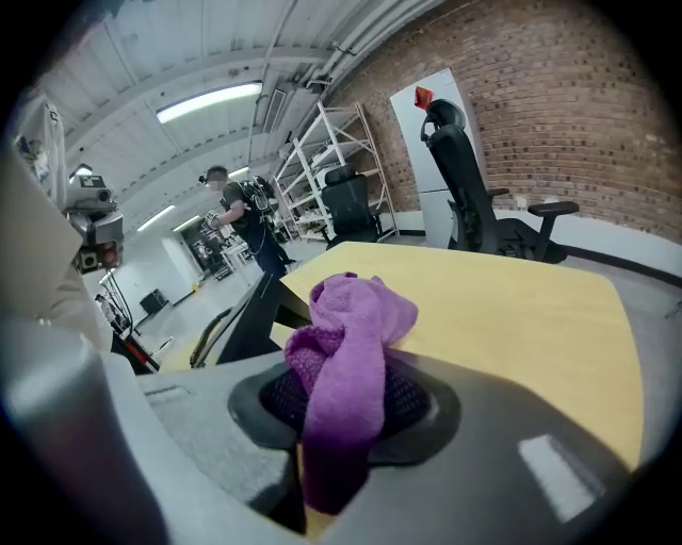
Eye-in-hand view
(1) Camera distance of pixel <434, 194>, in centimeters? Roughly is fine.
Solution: Roughly 111 cm.
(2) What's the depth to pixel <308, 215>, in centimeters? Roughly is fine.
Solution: Roughly 368 cm.
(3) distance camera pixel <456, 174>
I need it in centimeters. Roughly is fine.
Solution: Roughly 57 cm.
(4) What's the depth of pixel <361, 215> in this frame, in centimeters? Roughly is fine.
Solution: Roughly 163 cm.
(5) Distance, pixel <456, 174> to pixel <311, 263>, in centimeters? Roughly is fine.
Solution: Roughly 73 cm.
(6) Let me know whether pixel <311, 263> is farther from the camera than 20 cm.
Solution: Yes.
